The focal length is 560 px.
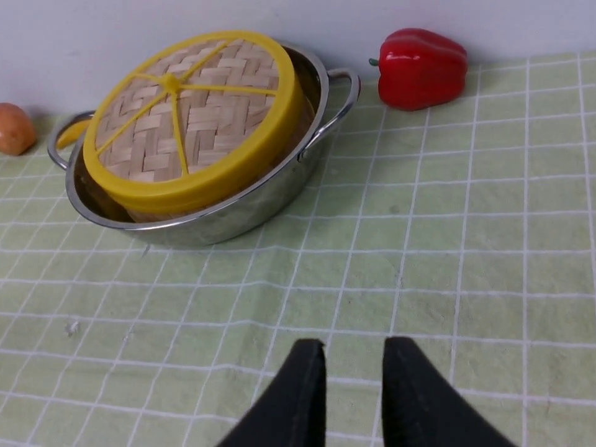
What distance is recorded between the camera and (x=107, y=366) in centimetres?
50.4

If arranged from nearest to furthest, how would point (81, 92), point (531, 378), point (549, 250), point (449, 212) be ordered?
1. point (531, 378)
2. point (549, 250)
3. point (449, 212)
4. point (81, 92)

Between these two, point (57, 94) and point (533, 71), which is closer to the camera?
point (533, 71)

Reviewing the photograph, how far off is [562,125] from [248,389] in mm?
361

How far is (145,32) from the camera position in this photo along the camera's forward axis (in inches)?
26.35

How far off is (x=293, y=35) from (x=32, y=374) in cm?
43.1

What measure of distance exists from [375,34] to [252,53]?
0.14m

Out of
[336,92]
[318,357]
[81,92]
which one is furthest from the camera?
[81,92]

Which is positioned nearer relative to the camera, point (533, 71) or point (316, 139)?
point (316, 139)

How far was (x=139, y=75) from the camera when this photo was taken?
609mm

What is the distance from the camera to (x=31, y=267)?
634 mm

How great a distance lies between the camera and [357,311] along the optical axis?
45.0 centimetres

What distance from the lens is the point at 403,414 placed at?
0.281 feet

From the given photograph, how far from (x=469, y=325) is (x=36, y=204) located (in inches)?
21.63

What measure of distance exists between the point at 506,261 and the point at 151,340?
0.31 metres

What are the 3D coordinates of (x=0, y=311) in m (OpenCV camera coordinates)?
(-0.307, 0.091, 0.604)

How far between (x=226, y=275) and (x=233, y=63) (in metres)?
0.21

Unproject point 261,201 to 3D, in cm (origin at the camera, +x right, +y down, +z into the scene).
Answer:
(-3.3, -1.9, 50.1)

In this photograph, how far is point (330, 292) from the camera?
18.59 inches

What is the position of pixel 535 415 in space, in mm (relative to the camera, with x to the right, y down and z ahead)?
(152, 123, 352)

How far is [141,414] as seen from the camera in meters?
0.46

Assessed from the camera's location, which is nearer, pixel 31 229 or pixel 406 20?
pixel 406 20

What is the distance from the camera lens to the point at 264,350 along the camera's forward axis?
458mm
